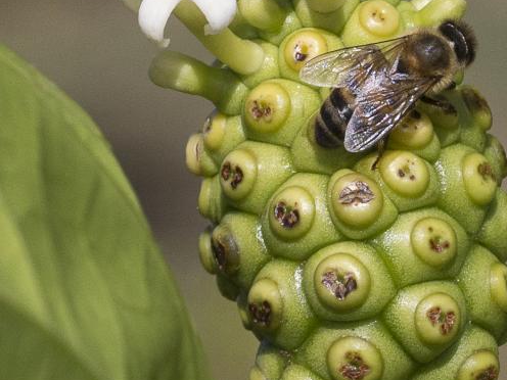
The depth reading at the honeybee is 6 inches.
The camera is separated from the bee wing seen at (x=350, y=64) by 6 inches.
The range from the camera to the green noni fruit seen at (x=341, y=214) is 6 inches.
